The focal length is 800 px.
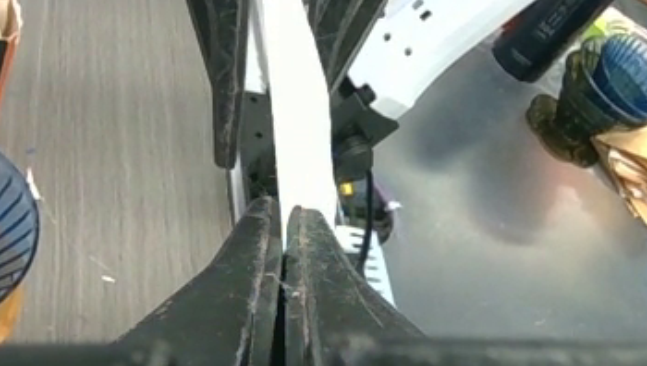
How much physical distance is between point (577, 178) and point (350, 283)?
2.656ft

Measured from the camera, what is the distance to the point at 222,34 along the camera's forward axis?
0.708 ft

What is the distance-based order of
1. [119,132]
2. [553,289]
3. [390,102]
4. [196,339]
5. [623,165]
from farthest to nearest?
[623,165] → [553,289] → [119,132] → [390,102] → [196,339]

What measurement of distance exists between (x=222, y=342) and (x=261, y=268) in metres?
0.026

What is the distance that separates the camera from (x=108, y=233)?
57.1cm

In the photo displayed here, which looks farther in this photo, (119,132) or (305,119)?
(119,132)

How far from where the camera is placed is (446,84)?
0.862 metres

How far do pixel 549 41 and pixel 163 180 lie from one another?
48.7cm

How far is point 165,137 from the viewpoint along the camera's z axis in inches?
25.43

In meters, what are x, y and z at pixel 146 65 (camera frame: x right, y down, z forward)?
(-0.154, -0.103, 0.685)

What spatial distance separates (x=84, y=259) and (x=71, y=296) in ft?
0.099

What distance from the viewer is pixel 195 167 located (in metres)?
0.644

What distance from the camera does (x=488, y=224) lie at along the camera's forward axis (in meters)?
0.759

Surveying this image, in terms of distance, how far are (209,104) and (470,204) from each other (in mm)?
264

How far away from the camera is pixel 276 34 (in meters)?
0.164

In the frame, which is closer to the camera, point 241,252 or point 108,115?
point 241,252

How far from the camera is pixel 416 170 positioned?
2.483ft

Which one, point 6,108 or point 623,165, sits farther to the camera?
point 623,165

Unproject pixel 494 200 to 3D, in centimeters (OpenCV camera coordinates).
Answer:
(16.4, 1.6, 78.4)

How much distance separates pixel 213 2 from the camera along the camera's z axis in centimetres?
21.4

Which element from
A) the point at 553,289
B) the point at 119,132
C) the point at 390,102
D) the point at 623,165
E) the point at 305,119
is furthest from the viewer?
the point at 623,165

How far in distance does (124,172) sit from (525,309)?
0.365 m

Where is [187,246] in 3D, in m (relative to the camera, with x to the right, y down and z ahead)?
(-0.102, 0.046, 0.597)
